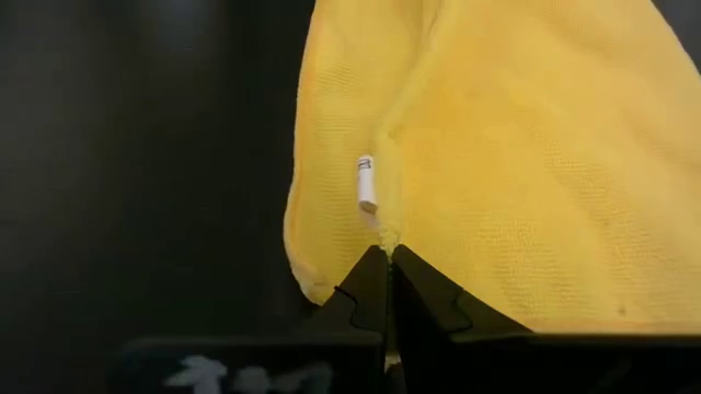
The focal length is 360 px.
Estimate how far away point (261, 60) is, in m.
0.172
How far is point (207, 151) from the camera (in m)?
0.145
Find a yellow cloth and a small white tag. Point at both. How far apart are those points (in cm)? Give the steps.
Yellow cloth: pixel (517, 103), depth ≈ 15.5 cm
Small white tag: pixel (366, 165), depth ≈ 13.3 cm
Offset in the image plane ≈ 7.3 cm
Depth offset = 15.5 - 13.3 = 2.2 cm
Distance = √(offset in the image plane² + depth offset²) = √(7.3² + 2.2²) = 7.6 cm
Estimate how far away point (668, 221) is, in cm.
13.8
